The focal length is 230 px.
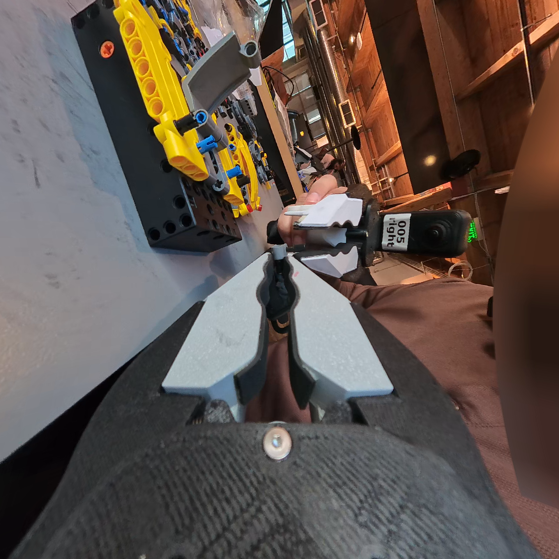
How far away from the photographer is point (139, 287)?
0.090 metres

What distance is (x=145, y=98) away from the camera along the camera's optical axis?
3.50 inches

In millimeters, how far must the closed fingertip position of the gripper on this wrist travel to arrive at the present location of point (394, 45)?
4925

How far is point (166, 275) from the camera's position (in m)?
0.107

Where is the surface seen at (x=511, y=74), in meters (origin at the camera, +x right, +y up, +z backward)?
(2.668, 2.360, -2.698)

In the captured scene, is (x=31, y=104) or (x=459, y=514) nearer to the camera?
(x=459, y=514)

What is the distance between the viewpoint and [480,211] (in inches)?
140.15

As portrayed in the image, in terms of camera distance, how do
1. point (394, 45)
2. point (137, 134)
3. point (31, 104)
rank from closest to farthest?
1. point (31, 104)
2. point (137, 134)
3. point (394, 45)

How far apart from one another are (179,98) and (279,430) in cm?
13.4

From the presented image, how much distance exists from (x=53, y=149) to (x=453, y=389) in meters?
0.285

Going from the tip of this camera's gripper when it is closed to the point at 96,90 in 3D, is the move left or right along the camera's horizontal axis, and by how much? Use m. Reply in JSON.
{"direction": "left", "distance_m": 0.079}

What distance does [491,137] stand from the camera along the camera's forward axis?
3222 mm

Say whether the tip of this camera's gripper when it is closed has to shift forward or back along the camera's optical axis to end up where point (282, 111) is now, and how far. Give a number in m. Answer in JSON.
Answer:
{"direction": "forward", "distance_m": 0.649}

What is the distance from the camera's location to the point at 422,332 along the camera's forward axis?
261 millimetres

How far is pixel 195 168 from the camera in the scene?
0.100 m

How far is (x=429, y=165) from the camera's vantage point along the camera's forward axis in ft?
12.053

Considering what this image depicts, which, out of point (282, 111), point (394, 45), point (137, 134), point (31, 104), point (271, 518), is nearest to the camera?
point (271, 518)

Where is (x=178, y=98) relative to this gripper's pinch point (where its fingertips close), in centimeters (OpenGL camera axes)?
(-4.5, 6.5, 4.9)

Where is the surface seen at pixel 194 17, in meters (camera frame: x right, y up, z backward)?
(-0.142, 0.437, -0.392)

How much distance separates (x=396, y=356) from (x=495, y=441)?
16.6cm

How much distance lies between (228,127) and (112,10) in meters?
0.117

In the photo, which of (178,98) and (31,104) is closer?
(31,104)

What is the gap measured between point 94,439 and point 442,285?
15.29 inches

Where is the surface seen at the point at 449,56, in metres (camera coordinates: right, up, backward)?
(2.320, 3.052, -3.208)

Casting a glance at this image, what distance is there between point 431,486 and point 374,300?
0.379 metres

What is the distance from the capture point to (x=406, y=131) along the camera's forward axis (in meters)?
3.640

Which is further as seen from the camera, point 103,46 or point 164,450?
point 103,46
